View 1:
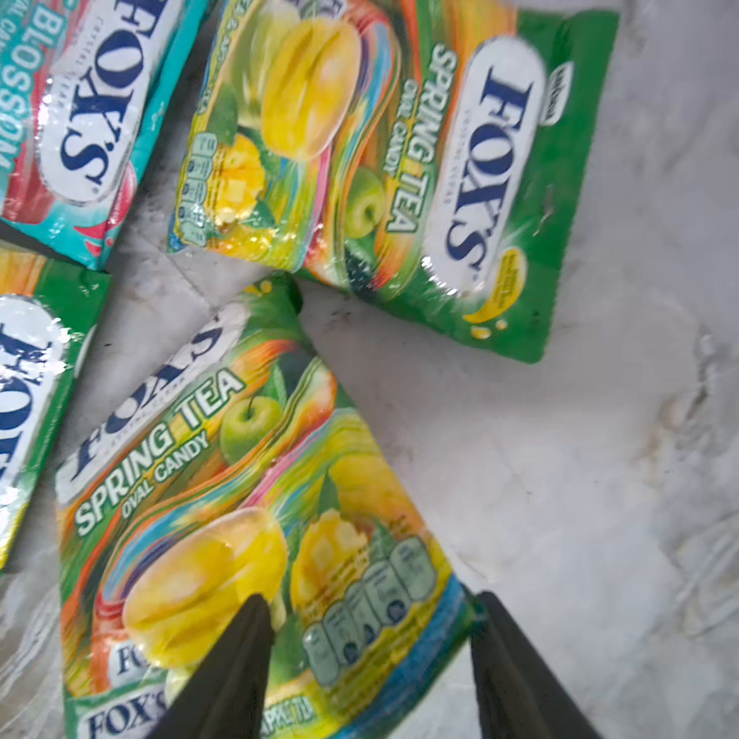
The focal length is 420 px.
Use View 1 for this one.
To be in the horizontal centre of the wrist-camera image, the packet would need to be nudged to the right.
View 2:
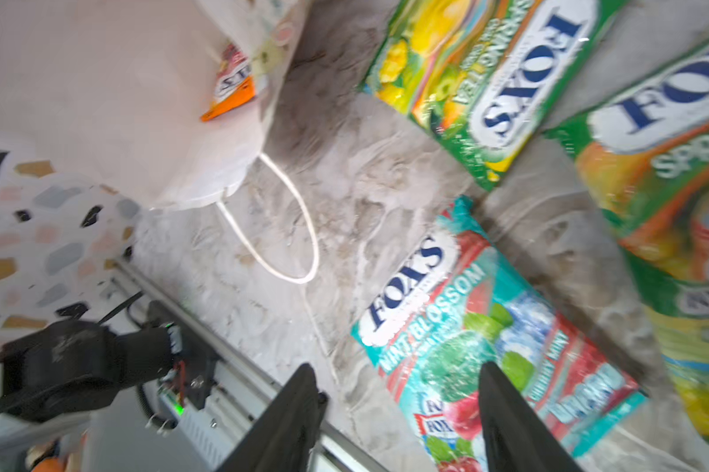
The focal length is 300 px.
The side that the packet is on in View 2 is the right.
